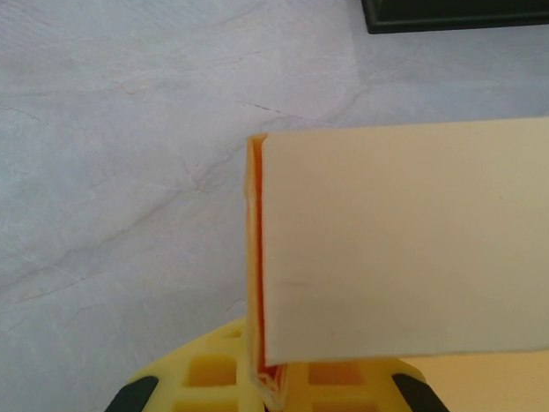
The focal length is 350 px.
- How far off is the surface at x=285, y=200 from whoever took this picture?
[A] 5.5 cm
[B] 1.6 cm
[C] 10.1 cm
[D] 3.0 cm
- A
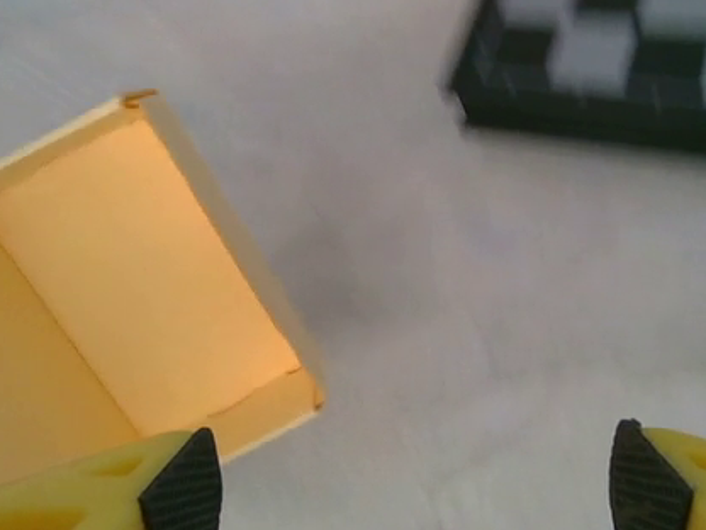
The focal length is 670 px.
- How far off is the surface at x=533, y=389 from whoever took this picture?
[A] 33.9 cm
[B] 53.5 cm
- A
